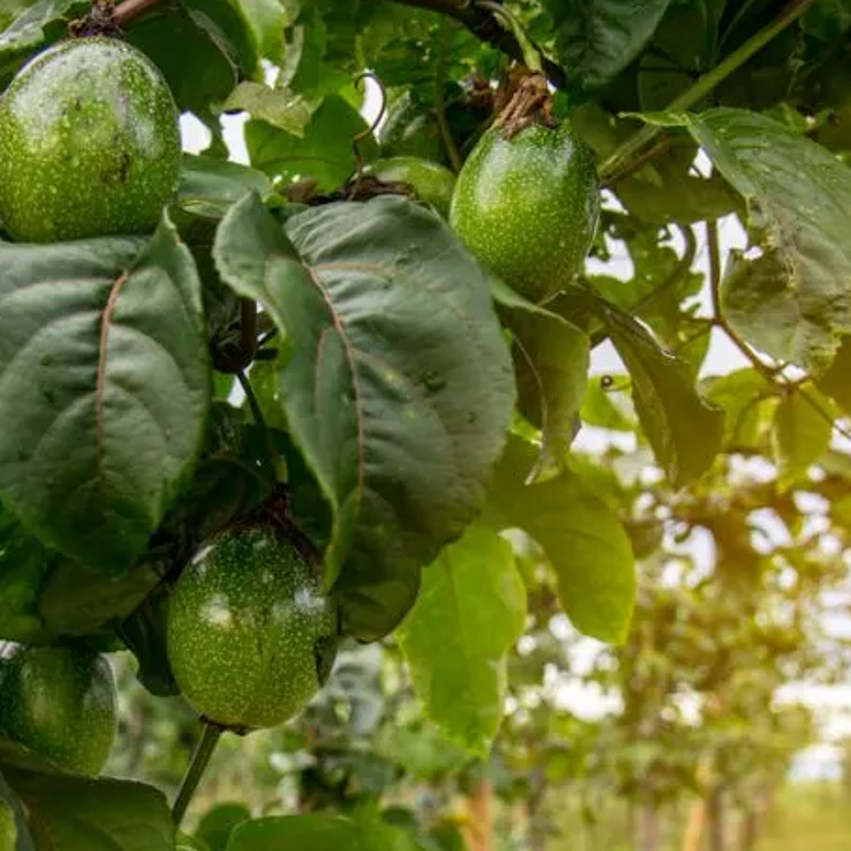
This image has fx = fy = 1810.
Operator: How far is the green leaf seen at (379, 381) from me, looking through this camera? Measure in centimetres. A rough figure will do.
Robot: 45
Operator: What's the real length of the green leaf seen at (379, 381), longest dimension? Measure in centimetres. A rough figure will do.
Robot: 10
